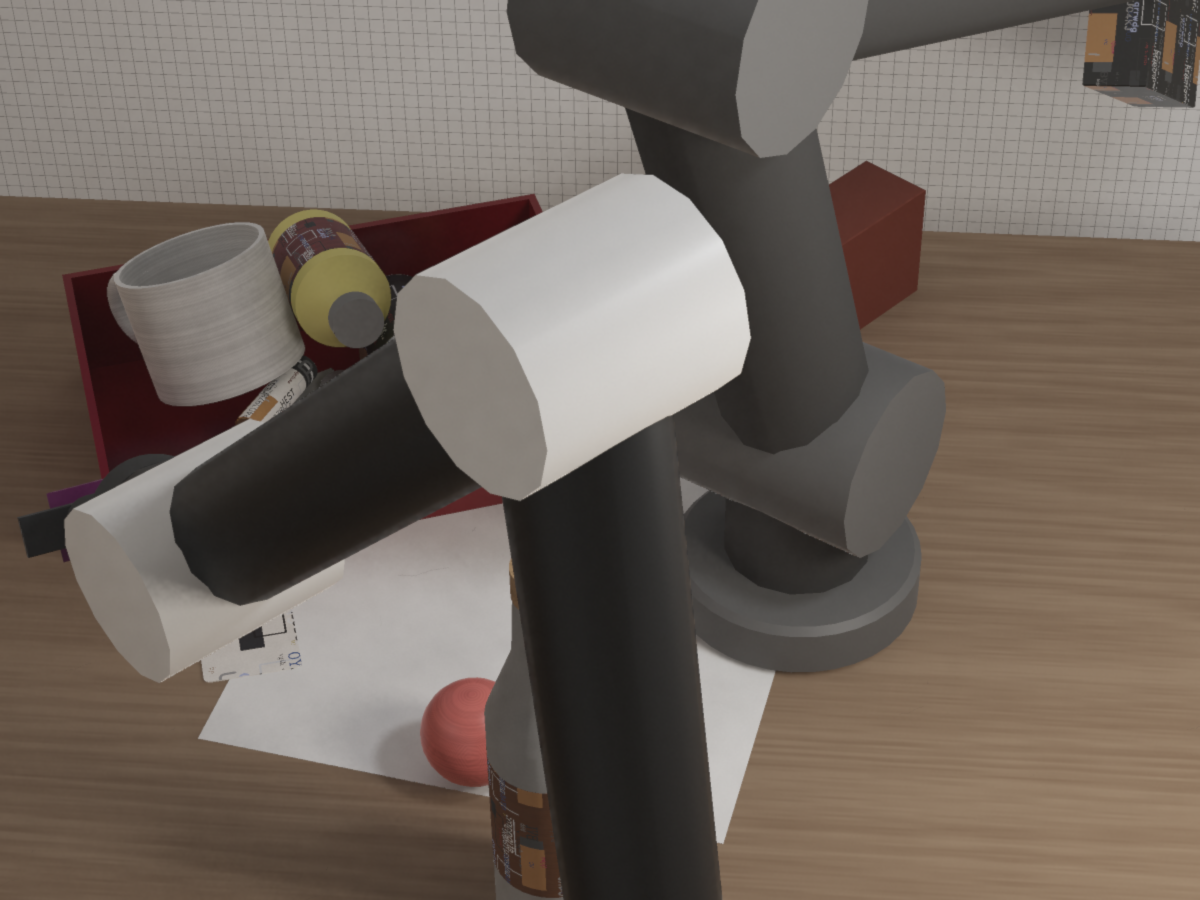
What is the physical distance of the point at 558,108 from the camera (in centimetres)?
184.3

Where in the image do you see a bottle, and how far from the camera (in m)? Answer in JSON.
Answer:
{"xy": [330, 279], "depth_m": 1.415}

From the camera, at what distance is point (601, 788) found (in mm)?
857

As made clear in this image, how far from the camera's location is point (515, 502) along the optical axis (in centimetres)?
80.0

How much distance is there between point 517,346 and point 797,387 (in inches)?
19.54

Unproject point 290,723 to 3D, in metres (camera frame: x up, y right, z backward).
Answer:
(-0.147, -0.167, -1.317)

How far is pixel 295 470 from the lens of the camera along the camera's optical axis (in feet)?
2.859

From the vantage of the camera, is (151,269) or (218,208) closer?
(151,269)

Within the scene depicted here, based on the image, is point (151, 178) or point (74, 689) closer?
point (74, 689)

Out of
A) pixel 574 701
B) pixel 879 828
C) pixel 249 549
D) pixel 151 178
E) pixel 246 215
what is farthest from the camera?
pixel 151 178

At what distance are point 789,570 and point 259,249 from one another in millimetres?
361

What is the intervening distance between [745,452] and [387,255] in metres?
0.373

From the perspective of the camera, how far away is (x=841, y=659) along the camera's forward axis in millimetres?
1334

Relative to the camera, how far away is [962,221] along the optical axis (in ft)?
6.164

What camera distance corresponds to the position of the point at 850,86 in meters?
1.809

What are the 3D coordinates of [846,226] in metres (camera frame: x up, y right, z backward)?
(0.139, 0.153, -1.521)

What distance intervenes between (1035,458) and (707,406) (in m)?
0.284

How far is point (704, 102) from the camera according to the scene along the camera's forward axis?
0.993 meters
